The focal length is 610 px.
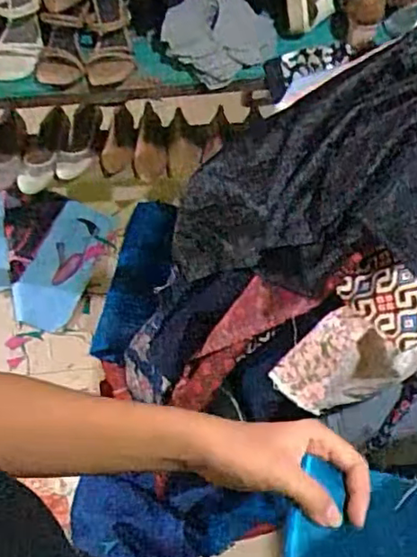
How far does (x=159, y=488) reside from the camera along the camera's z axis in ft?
3.92

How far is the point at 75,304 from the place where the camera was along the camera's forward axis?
1.62 m

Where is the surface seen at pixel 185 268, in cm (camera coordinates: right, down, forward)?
(-3.5, -1.5, 94.3)

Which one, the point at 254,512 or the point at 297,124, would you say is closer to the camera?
the point at 297,124

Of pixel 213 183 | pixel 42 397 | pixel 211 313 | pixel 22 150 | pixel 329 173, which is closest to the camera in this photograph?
pixel 42 397

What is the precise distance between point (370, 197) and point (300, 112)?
0.592 ft

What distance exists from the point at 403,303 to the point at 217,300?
0.31m

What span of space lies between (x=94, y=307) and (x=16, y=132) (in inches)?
19.10

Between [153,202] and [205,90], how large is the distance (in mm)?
628

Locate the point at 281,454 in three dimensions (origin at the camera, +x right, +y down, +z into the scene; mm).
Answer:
(48, 117, 398)

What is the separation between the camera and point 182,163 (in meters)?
1.69

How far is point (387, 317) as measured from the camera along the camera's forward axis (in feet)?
2.30

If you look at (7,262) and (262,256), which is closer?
(262,256)

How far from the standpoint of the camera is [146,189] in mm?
1793

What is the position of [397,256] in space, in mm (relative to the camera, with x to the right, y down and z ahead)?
(215, -25, 694)

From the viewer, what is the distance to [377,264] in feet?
2.34

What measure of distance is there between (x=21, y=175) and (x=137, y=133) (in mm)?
340

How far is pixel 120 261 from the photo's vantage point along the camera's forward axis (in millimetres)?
1688

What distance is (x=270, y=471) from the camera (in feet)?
1.27

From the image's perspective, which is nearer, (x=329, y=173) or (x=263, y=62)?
(x=329, y=173)

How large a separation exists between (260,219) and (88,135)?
1.01 metres

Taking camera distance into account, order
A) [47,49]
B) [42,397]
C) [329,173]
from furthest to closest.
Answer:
[47,49] > [329,173] > [42,397]

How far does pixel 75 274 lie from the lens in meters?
1.67
